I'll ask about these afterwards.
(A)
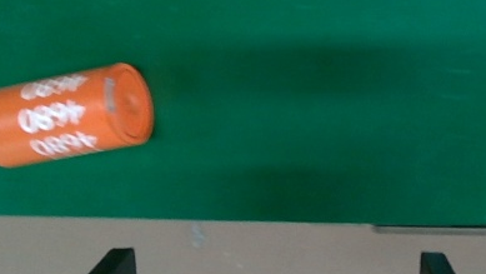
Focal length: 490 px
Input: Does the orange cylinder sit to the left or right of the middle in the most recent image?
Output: Left
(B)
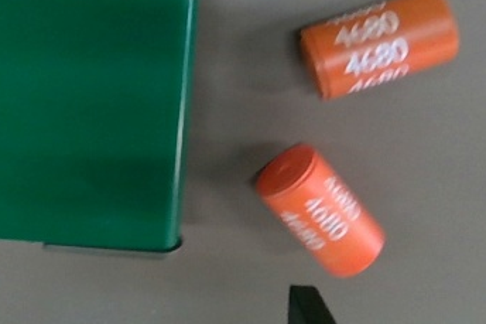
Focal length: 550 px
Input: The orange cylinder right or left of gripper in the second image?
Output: Right
